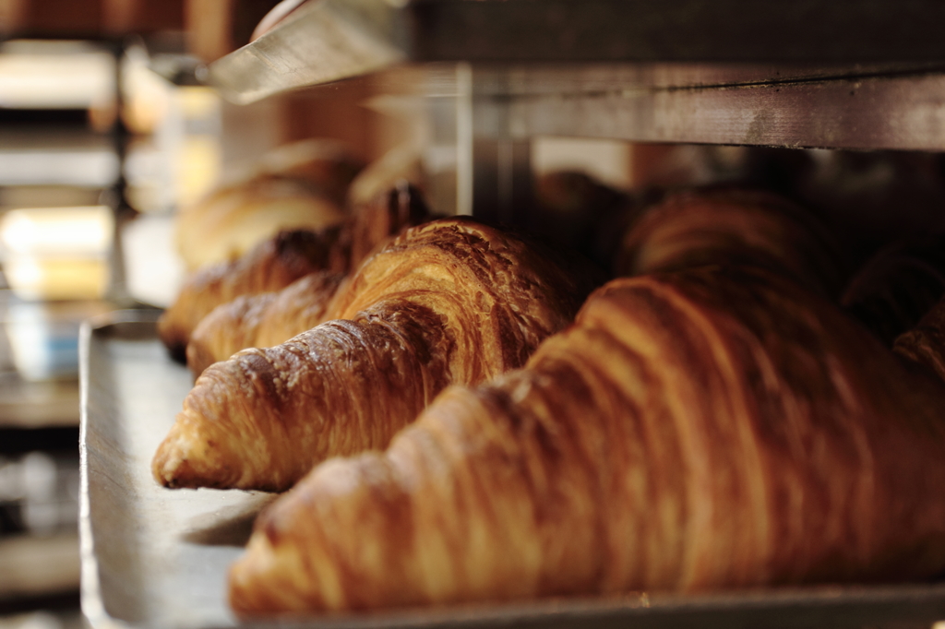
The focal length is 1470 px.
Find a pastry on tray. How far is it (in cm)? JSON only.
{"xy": [372, 354], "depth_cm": 35.8}
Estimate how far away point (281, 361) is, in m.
0.357
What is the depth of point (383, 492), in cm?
28.4
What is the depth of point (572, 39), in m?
0.263
